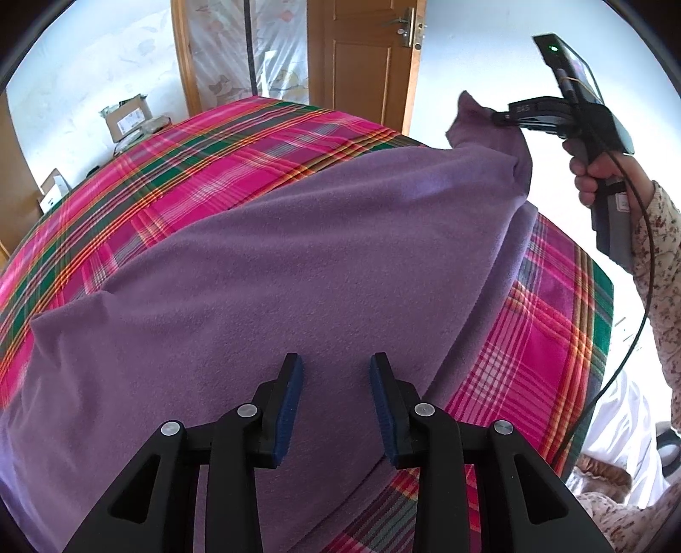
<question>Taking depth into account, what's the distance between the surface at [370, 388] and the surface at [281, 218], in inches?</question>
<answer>4.7 inches</answer>
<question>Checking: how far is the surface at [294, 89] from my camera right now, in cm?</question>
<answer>140.6 centimeters</answer>
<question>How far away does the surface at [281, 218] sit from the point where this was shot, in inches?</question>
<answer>6.6 inches</answer>
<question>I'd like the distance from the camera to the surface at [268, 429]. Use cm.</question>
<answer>7.1 centimeters</answer>
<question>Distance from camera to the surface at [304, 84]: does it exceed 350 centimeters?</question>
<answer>no</answer>
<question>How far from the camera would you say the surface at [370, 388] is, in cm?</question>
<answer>12.0 centimeters</answer>
